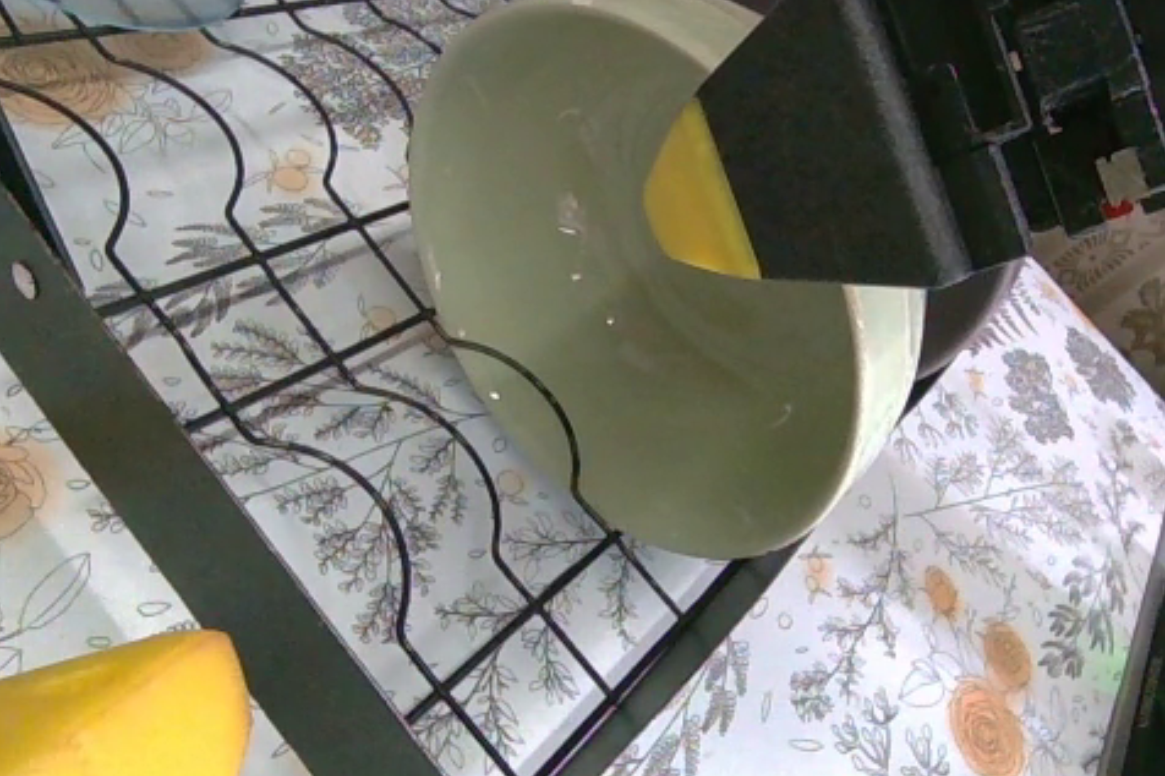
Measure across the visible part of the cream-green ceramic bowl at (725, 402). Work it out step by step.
Physical size: about 14.6 cm
Opposite edges: (501, 8), (811, 524)
Size in pixels = sqrt((811 - 501)^2 + (524 - 8)^2) = 602 px
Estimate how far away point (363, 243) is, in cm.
32.9
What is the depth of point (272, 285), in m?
0.298
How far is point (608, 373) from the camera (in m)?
0.299
